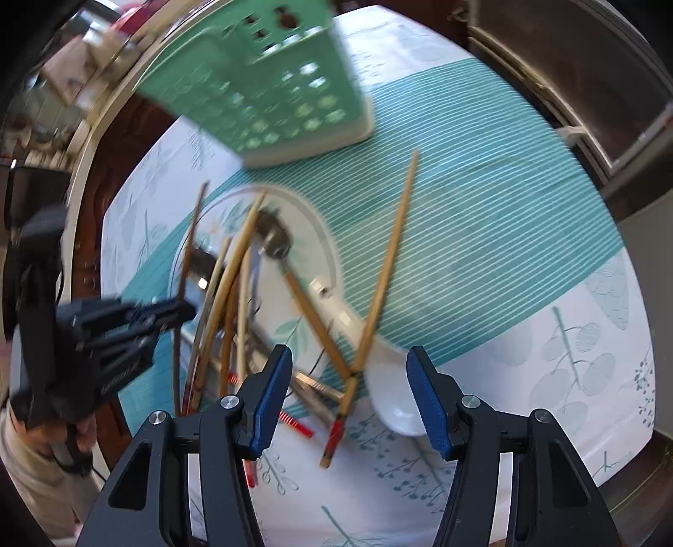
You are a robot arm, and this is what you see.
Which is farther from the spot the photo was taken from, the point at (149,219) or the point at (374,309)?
the point at (149,219)

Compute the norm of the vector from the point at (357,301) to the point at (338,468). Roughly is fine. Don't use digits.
one hundred thirty-one millimetres

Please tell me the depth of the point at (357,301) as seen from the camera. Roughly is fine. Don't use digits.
one hundred seventy-five millimetres

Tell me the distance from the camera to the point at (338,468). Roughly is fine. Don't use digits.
one hundred sixty-two millimetres

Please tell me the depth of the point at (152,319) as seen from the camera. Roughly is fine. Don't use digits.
one hundred sixty-six millimetres

